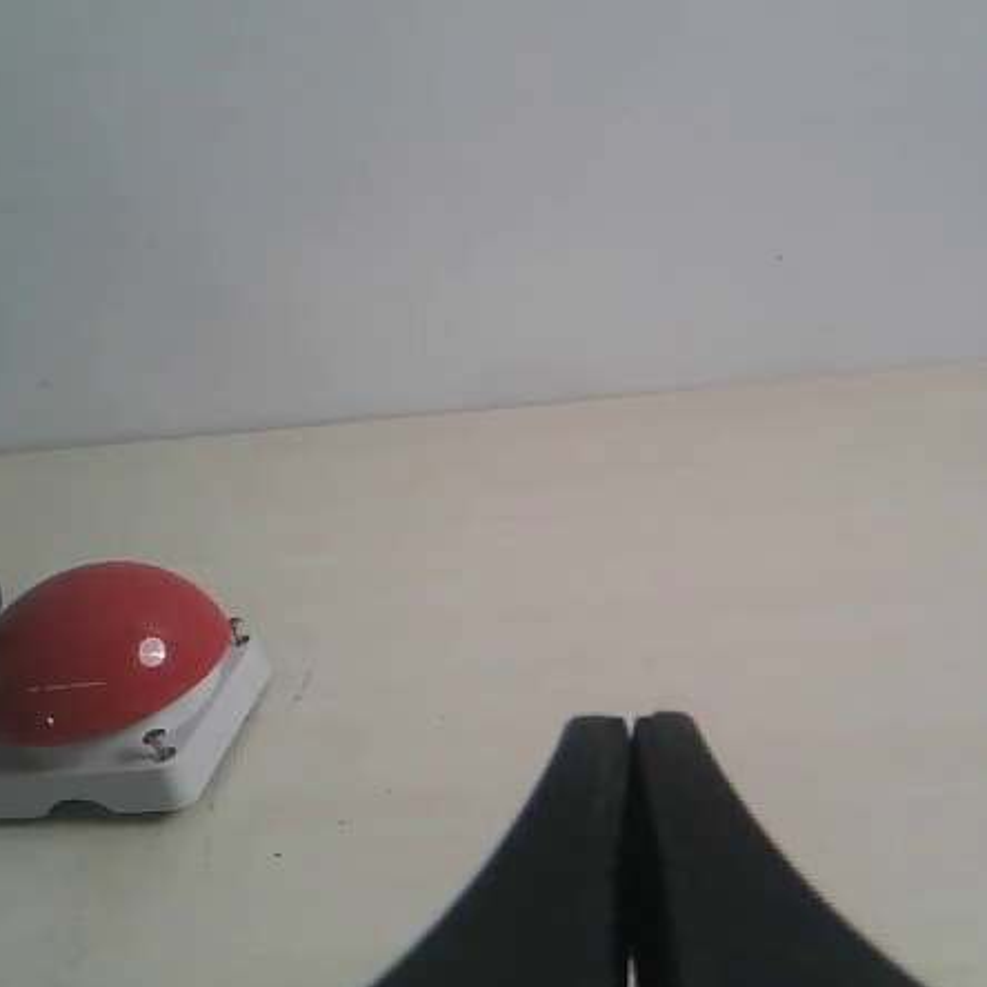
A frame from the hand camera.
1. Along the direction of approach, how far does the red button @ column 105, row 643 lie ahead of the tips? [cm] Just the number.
24.8
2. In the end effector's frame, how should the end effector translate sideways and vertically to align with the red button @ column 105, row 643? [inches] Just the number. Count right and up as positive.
-7.1, -4.5
